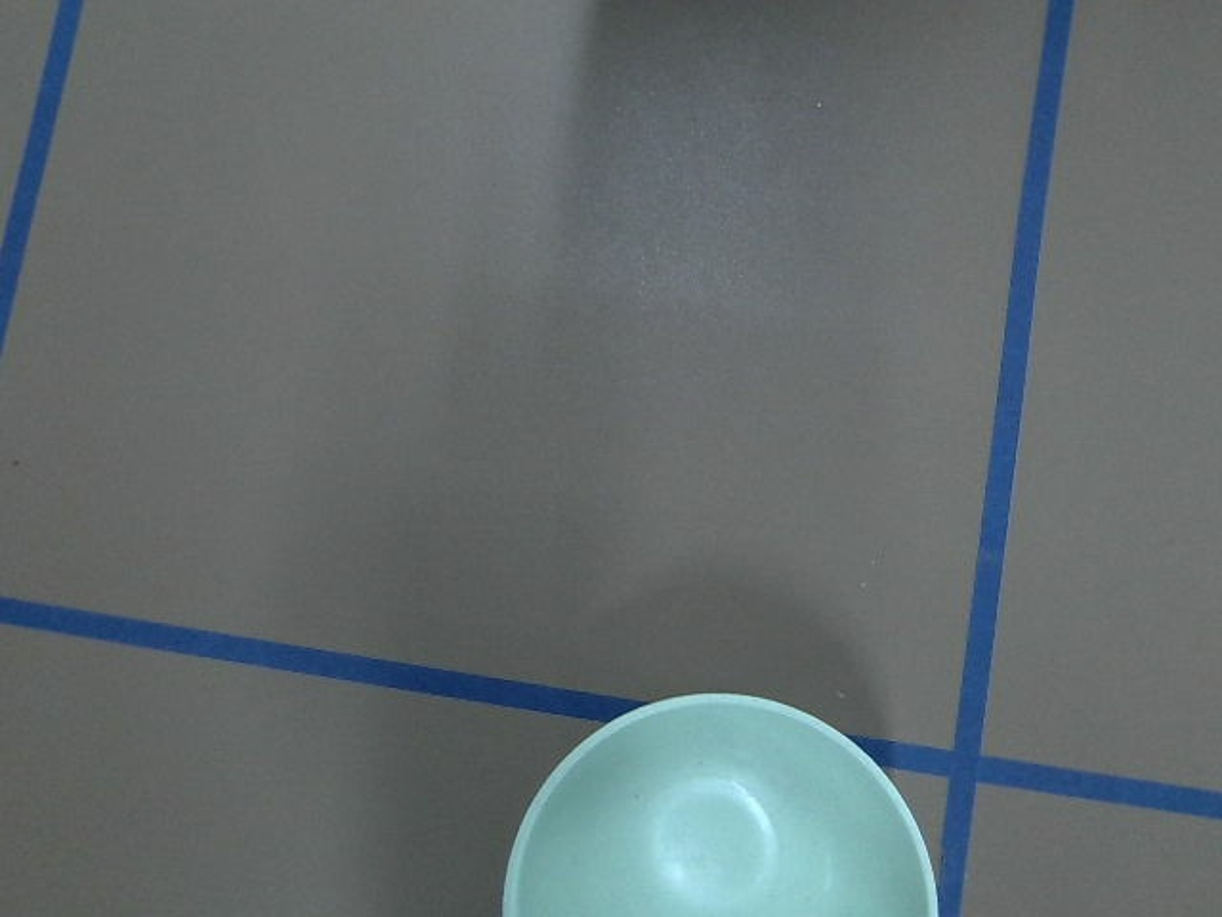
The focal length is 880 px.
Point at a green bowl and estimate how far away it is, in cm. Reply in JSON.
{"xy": [707, 803], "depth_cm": 32.4}
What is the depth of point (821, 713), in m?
0.33
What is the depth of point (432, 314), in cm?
35.0
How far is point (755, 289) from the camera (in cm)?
34.9
